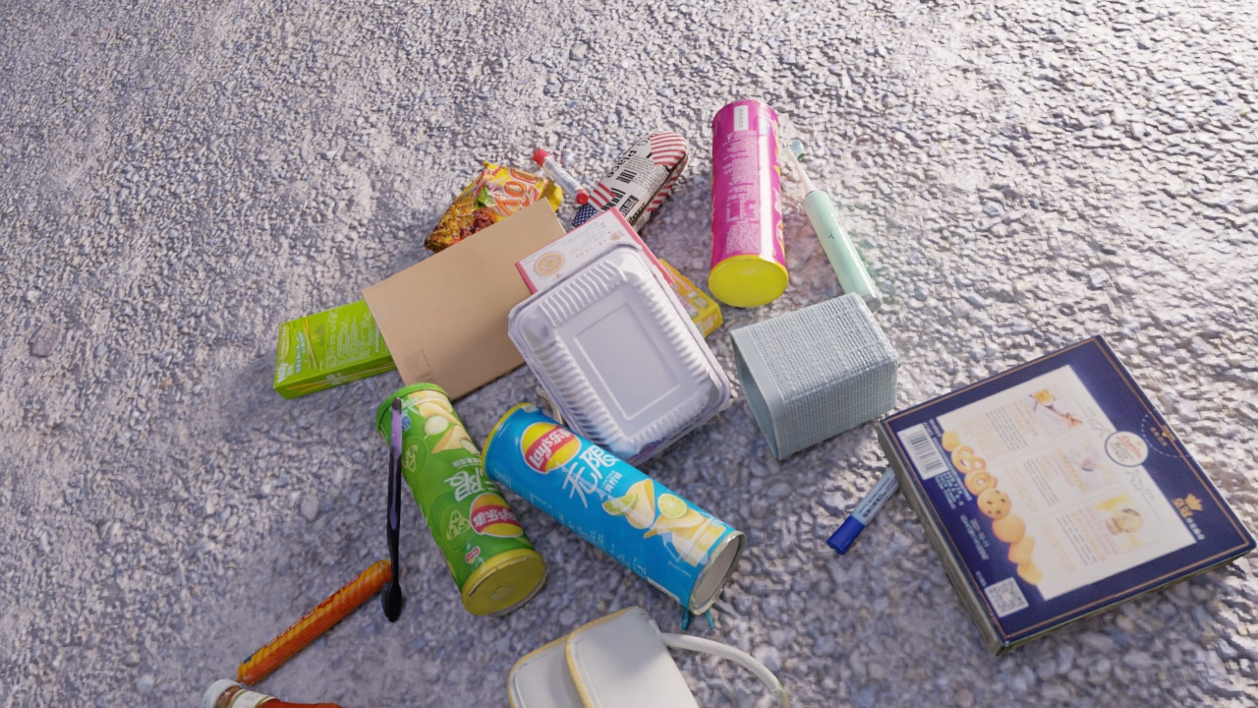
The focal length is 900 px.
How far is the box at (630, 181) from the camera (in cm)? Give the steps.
Opposite edges: (572, 225), (683, 137)
Physical size parallel to the image plane ≈ 14.7 cm
Size in the image = √((683 − 572)² + (225 − 137)²) = 142 px
Distance from the camera = focal length × physical size / size in the image = 900 × 14.7 / 142 = 93.2 cm
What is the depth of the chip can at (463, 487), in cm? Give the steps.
Opposite edges: (404, 386), (517, 608)
Physical size parallel to the image plane ≈ 21.3 cm
Size in the image = √((517 − 404)² + (608 − 386)²) = 249 px
Distance from the camera = focal length × physical size / size in the image = 900 × 21.3 / 249 = 77.0 cm
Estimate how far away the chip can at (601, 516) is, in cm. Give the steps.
Opposite edges: (488, 433), (727, 579)
Physical size parallel to the image plane ≈ 21.9 cm
Size in the image = √((727 − 488)² + (579 − 433)²) = 280 px
Distance from the camera = focal length × physical size / size in the image = 900 × 21.9 / 280 = 70.4 cm
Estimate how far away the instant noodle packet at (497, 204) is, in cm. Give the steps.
Opposite edges: (425, 240), (562, 192)
Physical size parallel to the image plane ≈ 15.7 cm
Size in the image = √((562 − 425)² + (240 − 192)²) = 145 px
Distance from the camera = focal length × physical size / size in the image = 900 × 15.7 / 145 = 97.4 cm
